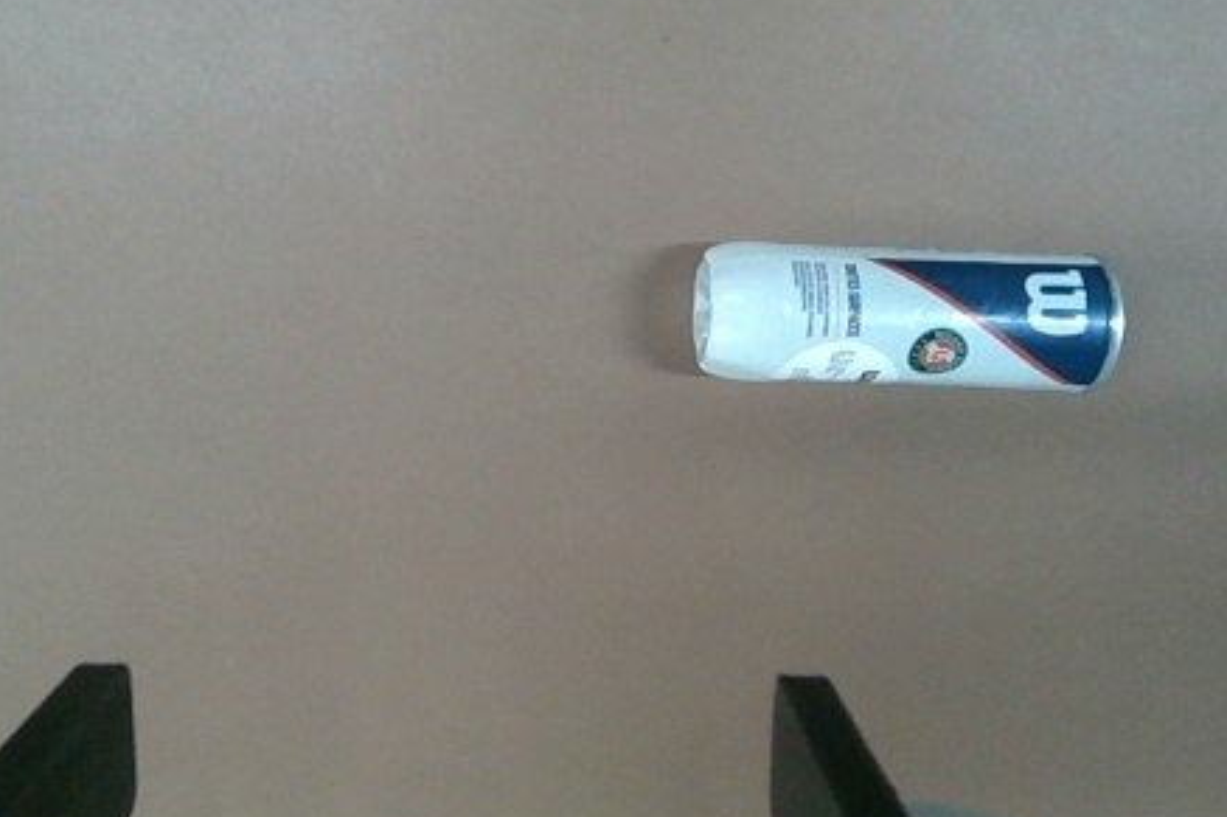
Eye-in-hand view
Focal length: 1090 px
The length of the can at (784, 313) is about 21.8 cm.
To fit around the can at (784, 313), the fingers should spread 6.9 cm.
Measured from the camera, the can at (784, 313) is 55.4 cm away.
